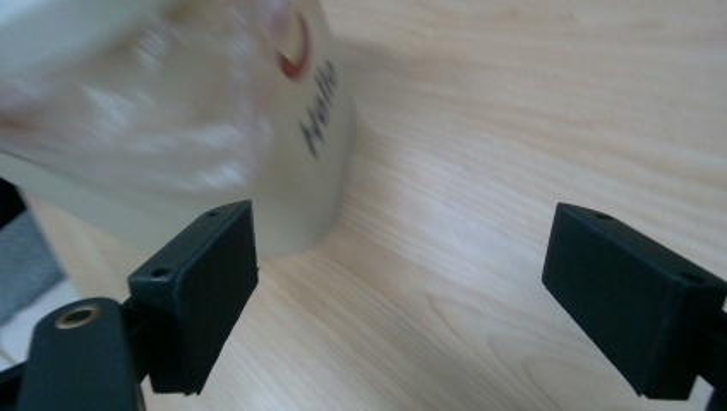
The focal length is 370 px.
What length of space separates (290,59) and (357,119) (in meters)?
0.099

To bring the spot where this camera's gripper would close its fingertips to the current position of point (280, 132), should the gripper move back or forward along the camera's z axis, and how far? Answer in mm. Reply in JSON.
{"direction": "forward", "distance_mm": 49}

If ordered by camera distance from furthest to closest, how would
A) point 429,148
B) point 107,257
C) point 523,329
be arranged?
point 107,257
point 429,148
point 523,329

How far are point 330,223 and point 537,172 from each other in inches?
4.52

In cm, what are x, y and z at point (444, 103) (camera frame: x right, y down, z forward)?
(5.4, -6.7, 24.7)

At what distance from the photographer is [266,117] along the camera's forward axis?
5.98 inches

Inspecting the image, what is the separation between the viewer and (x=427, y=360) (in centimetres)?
15.7

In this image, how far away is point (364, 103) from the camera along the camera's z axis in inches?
10.68

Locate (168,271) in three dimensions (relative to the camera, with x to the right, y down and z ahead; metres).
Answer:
(-0.033, 0.011, 0.064)

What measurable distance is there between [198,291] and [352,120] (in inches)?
8.11

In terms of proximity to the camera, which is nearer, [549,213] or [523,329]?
[523,329]

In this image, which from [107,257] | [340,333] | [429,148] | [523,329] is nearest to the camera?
[523,329]

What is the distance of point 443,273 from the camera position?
6.98 inches

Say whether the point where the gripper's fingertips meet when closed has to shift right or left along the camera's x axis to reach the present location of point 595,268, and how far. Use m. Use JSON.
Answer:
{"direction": "right", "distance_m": 0.040}

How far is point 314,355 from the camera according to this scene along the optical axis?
0.566 ft

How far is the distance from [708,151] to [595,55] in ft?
0.298

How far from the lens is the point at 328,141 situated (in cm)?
21.5

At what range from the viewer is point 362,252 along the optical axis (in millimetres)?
198

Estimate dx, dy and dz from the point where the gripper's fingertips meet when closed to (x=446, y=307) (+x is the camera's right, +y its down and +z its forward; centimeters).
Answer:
(2.9, 3.9, 5.5)

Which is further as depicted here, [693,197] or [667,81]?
[667,81]

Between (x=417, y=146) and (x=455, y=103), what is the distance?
0.042 m

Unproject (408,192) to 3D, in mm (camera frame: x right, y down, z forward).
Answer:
(26, -7, 212)

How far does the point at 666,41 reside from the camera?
22.0 cm

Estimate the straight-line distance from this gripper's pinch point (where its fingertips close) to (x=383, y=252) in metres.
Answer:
0.083

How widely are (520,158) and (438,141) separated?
4.9 cm

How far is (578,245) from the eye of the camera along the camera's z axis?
83 mm

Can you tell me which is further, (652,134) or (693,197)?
(652,134)
